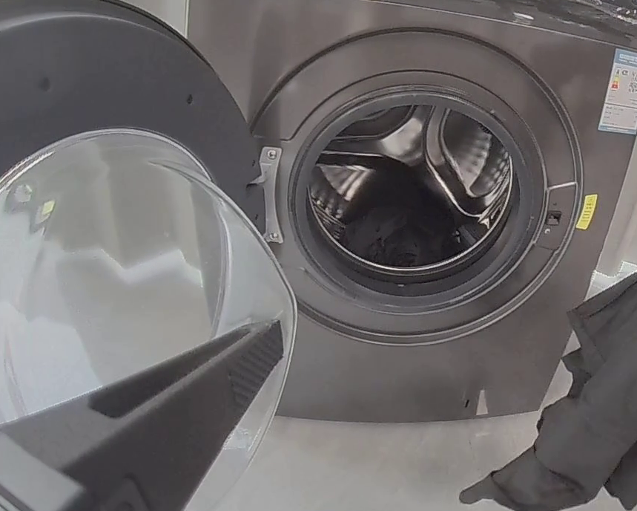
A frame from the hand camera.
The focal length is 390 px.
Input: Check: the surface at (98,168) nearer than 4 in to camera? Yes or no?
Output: No
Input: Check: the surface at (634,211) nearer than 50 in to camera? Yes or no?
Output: Yes
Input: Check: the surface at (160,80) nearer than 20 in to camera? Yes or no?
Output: Yes
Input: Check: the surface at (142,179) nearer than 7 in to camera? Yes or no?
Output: No
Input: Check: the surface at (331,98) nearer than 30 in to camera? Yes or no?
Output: Yes
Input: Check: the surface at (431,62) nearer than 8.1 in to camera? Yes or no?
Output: No
